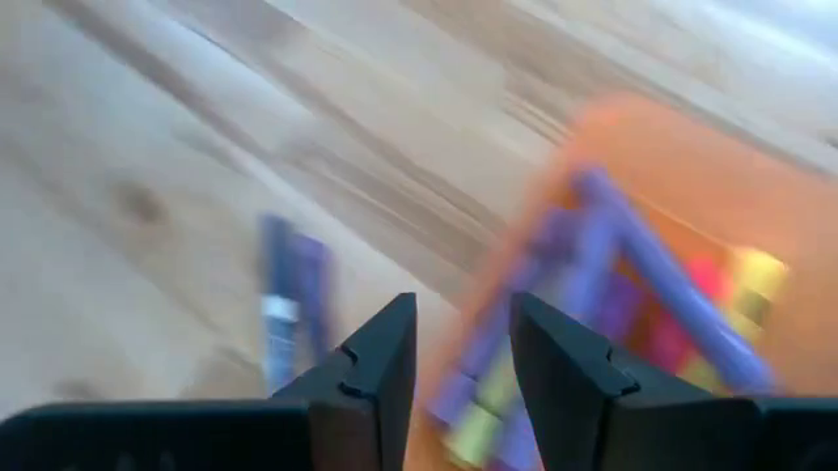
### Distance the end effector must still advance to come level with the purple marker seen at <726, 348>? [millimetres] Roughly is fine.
56

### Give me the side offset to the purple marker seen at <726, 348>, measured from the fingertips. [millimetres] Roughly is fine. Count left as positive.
-118

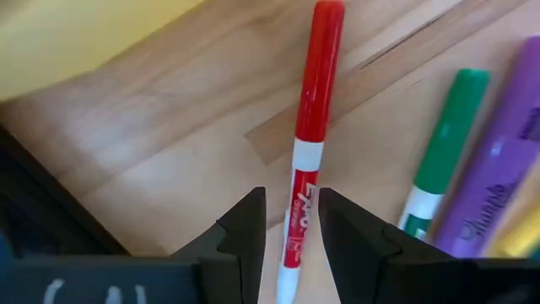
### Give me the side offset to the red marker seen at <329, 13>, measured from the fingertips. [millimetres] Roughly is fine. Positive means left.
-8

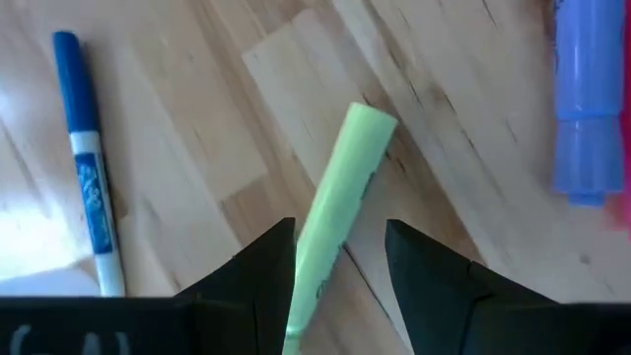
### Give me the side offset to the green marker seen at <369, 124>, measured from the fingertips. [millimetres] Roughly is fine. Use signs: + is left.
-8

